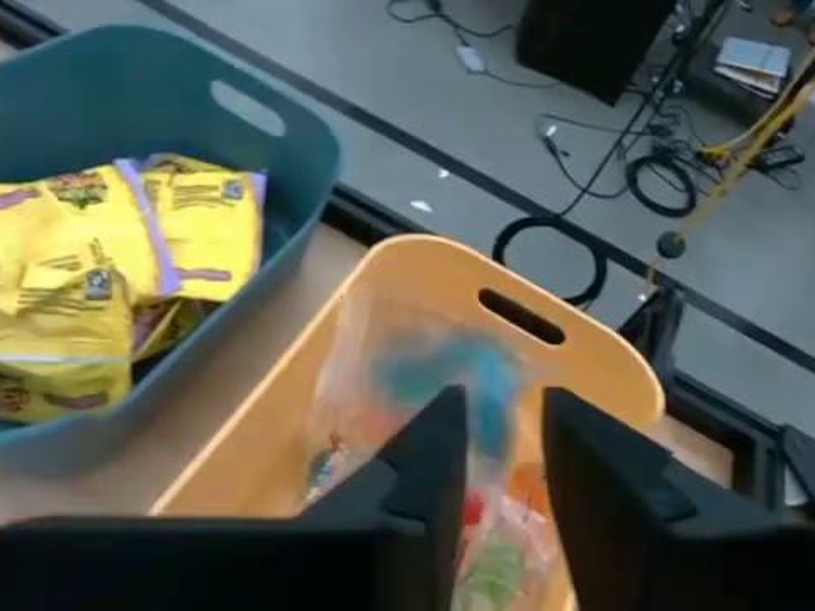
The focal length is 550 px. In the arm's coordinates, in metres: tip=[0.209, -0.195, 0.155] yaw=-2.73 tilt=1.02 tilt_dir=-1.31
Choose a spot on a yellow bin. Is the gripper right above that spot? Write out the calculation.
Yellow bin: pixel (245, 476)
Going straight down, the gripper lands at: (404, 554)
Offset right in the picture ≈ -0.062 m
Offset up in the picture ≈ 0.023 m
Picture right, in the arm's axes = (cos(yaw), sin(yaw)) = (cos(-2.73), sin(-2.73)) = (-0.916, -0.400)
Picture up, in the arm's axes = (-sin(yaw), cos(yaw)) = (0.400, -0.916)
Move = offset right × picture right + offset up × picture up = -0.062 × (-0.916, -0.400) + 0.023 × (0.400, -0.916) = (0.066, 0.004) m
New position = tip + move = (0.209, -0.195) + (0.066, 0.004) = (0.275, -0.191) m
Distance to move = √(0.066² + 0.004²) = 0.066 m
Lined up (within 0.02 m)? 0.066 ≥ 0.02, so no
